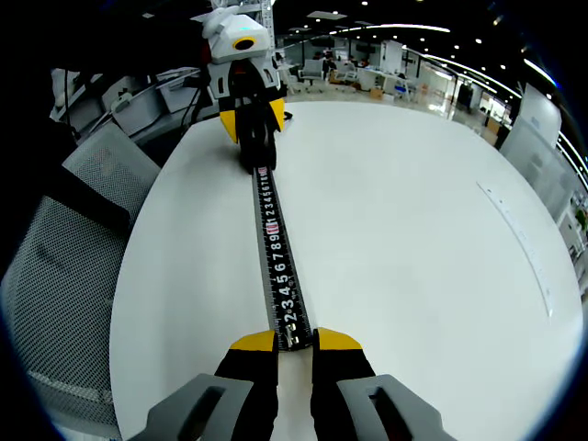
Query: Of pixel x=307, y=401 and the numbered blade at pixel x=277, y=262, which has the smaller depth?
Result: Pixel x=307, y=401
